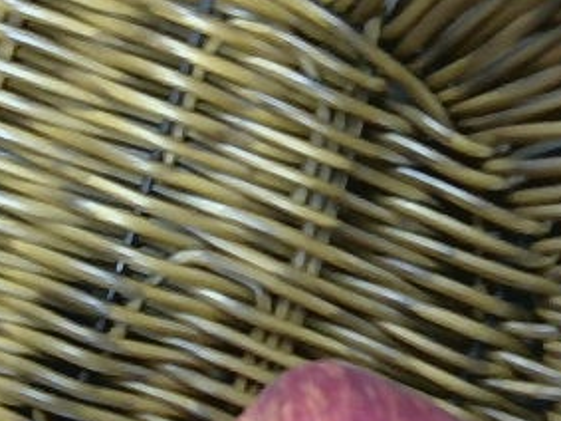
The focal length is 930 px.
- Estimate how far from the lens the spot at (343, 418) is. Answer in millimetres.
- About 128 mm
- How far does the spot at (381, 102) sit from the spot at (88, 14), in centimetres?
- About 5.6 cm
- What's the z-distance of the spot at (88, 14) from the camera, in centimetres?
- About 16.9 cm
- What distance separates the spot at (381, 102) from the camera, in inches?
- About 6.8 in
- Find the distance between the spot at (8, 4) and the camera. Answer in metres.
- About 0.167 m
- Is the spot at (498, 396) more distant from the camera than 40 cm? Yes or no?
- No
